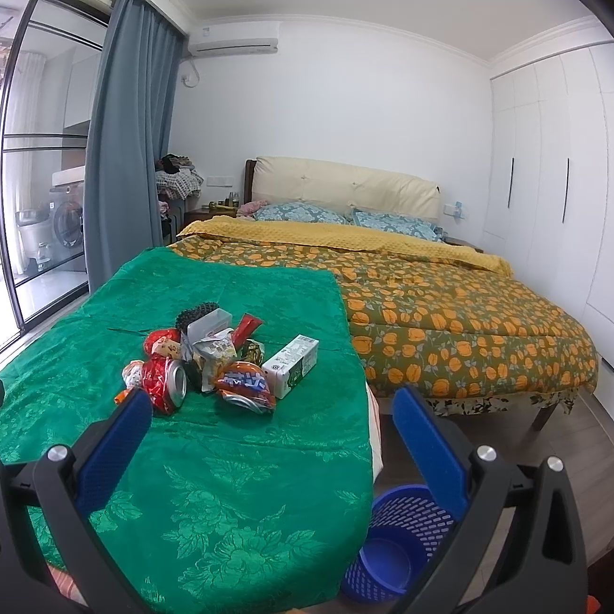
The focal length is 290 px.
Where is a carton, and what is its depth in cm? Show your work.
Location: (292, 366)
Edge pixels: (278, 350), (304, 376)
Size in the image = sqrt((304 - 278)^2 + (376 - 350)^2) = 37 px
Real size ≈ 5.8 cm
Depth = focal length * real size / size in the image = 290 * 5.8 / 37 = 45.5 cm
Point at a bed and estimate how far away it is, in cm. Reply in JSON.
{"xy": [436, 302], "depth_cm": 78.0}
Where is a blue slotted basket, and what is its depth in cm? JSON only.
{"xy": [401, 539], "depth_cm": 50.3}
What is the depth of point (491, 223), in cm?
210.3
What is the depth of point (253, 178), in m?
2.340
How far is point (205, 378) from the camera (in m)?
0.417
